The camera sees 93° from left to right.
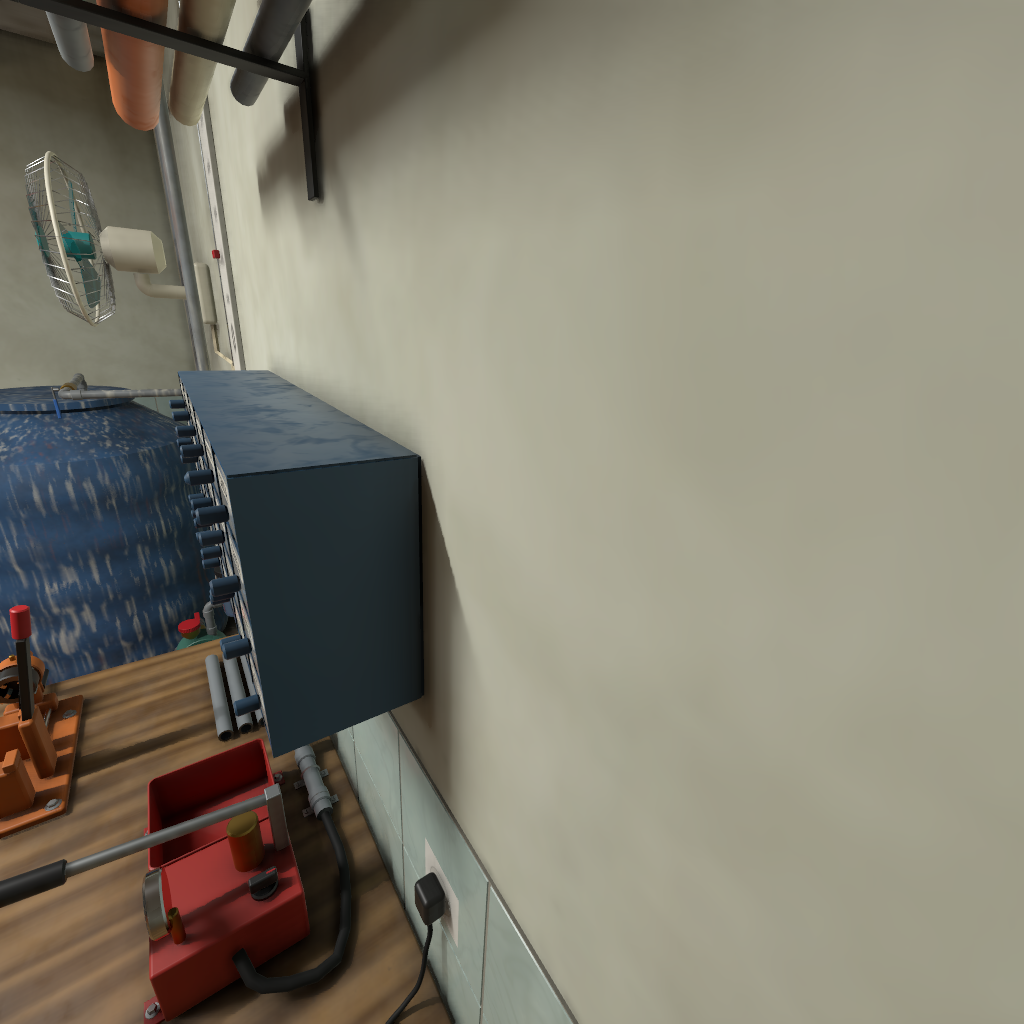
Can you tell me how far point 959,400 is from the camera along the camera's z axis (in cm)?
12.2

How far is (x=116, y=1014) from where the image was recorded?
562 mm

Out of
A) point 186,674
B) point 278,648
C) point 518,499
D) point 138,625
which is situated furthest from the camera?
point 138,625

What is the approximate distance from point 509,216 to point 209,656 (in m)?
1.20

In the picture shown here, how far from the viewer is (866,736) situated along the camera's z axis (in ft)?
0.50

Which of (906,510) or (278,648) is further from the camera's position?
(278,648)

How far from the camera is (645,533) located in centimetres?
21.4

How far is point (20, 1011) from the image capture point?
0.56 m

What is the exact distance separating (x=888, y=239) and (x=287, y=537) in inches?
14.15

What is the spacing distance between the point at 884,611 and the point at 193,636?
6.910ft

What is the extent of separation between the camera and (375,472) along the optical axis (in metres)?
0.38

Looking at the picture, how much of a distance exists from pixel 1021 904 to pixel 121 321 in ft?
10.67

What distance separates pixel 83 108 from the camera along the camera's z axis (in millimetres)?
2101

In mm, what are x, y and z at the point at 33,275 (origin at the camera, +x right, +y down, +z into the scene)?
(-2161, -1068, 2179)

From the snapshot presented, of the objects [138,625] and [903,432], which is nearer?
[903,432]

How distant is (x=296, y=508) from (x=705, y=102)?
1.052ft

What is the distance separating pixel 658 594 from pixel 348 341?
0.42 meters

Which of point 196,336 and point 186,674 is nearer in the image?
point 186,674

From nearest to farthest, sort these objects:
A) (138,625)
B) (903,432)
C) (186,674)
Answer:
(903,432), (186,674), (138,625)

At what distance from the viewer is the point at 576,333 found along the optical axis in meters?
0.23

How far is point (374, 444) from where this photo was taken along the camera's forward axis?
0.42m

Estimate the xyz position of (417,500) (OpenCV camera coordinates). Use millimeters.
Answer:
(-80, -10, 406)

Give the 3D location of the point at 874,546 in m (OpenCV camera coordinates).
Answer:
(0.107, 0.010, 0.143)
